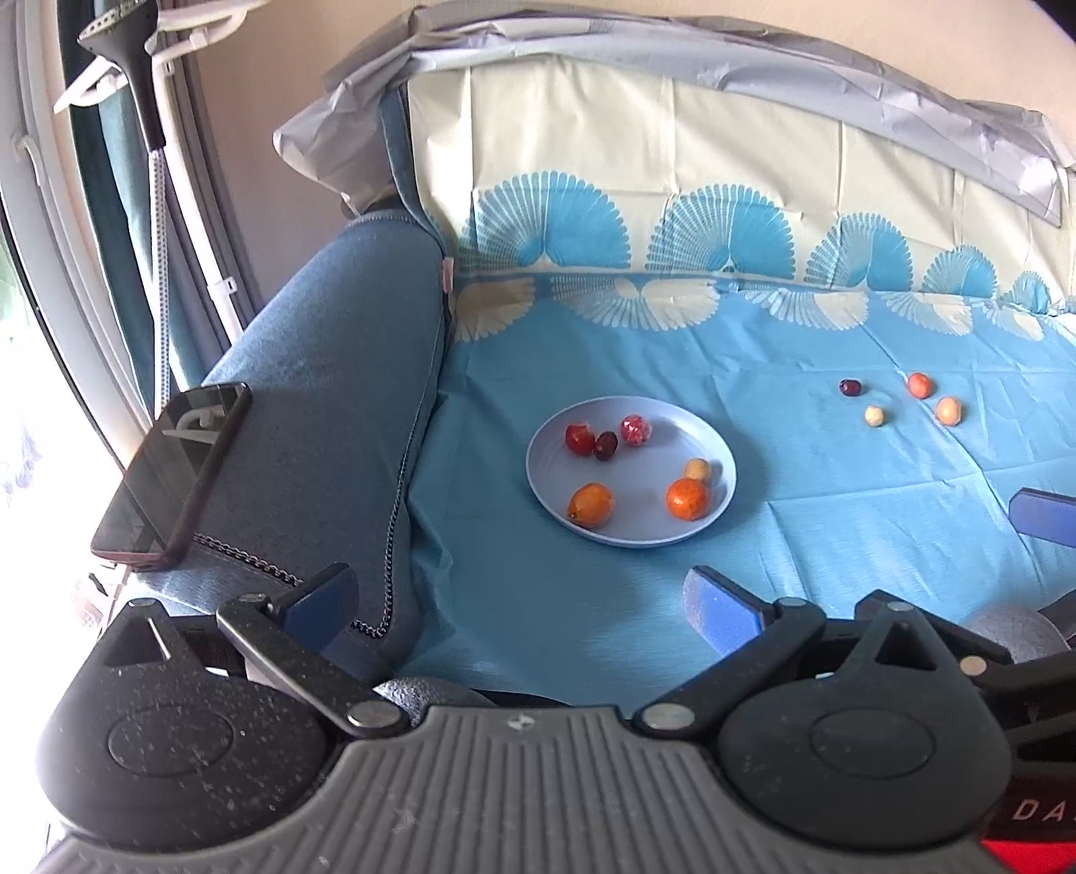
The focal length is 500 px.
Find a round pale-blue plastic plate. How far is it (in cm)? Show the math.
Position in the image: (637, 474)
Edge pixels: (526, 471), (736, 471)
Apparent size = 736 - 526 = 210 px
Actual size ≈ 20.0 cm
Distance = focal length × actual size / apparent size = 500 × 20.0 / 210 = 47.6 cm
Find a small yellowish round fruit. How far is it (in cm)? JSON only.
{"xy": [697, 468], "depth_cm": 45.0}
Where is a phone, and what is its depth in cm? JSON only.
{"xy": [147, 526], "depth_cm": 23.0}
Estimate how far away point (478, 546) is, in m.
0.419
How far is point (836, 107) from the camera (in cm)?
57.6
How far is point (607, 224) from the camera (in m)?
0.718
